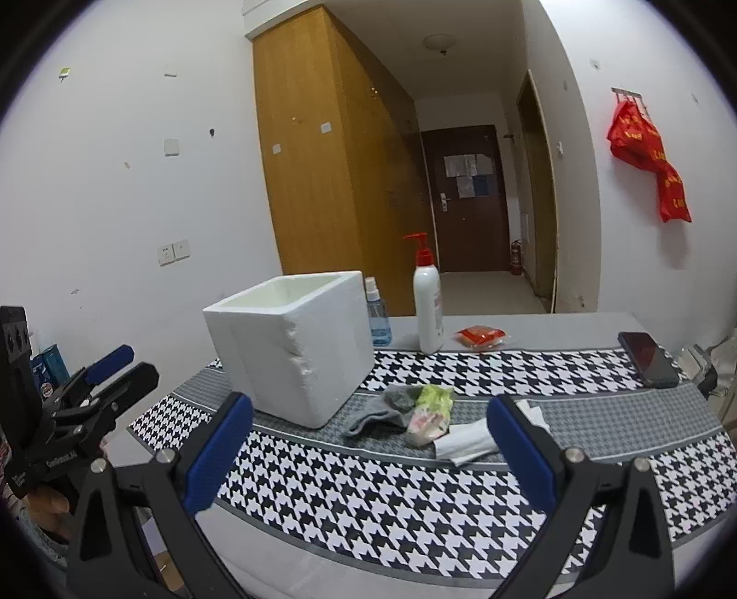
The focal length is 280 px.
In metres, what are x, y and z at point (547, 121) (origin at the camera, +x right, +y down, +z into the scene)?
(1.233, -1.327, 1.311)

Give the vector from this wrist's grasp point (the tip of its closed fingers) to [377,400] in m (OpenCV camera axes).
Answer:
(0.010, 0.078, 0.231)

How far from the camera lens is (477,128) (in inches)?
117.51

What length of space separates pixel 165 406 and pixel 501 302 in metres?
2.79

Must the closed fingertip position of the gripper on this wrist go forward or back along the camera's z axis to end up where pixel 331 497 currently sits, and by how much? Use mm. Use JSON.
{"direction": "forward", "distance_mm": 104}

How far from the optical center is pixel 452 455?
0.804ft

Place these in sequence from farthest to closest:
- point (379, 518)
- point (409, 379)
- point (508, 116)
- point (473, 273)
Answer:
1. point (473, 273)
2. point (508, 116)
3. point (409, 379)
4. point (379, 518)

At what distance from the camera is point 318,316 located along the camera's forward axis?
1.061ft

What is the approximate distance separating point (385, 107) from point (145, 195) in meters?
2.01

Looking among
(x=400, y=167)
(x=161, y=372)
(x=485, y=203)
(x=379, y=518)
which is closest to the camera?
(x=379, y=518)

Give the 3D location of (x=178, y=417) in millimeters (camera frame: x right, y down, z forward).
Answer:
(-325, 177, 380)

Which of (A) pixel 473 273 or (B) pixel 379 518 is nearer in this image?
(B) pixel 379 518

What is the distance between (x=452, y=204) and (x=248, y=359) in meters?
3.79

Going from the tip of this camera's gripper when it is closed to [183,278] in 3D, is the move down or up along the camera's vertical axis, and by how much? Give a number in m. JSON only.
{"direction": "up", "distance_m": 0.204}

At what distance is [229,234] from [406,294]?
59.20 inches

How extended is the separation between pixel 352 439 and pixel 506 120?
13.095 ft

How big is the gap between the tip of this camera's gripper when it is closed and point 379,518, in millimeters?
166

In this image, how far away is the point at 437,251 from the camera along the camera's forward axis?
3875 millimetres

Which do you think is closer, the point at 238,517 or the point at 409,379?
the point at 238,517

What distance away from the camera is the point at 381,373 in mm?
442

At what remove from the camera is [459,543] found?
0.17 metres

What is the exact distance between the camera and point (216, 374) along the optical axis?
510mm

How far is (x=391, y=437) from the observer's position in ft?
1.00

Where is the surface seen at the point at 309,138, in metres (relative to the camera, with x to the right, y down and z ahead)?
(-0.342, -1.012, 1.381)

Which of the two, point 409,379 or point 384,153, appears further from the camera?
point 384,153

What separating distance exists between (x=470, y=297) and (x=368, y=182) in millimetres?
1767

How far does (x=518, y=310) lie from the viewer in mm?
2358
